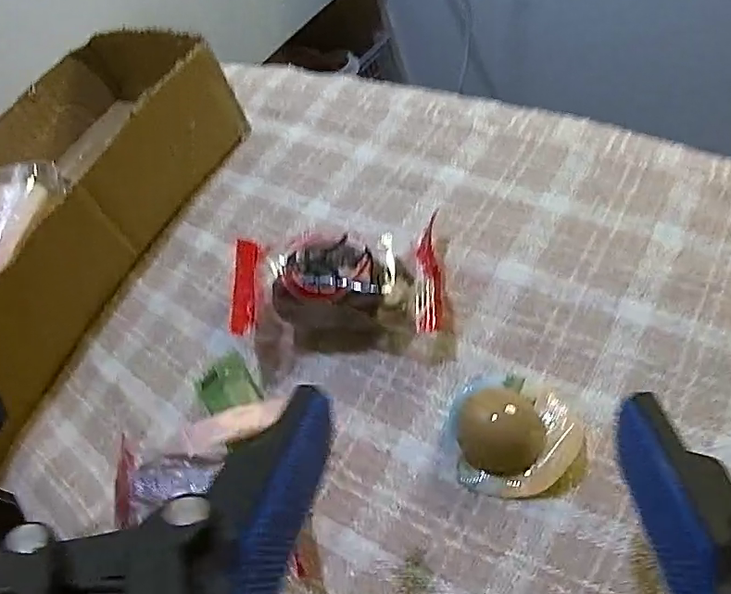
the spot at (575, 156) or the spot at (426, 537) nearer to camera spot at (426, 537)
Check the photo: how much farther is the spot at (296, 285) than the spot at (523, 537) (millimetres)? 42
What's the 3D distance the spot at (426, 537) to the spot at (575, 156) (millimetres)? 170
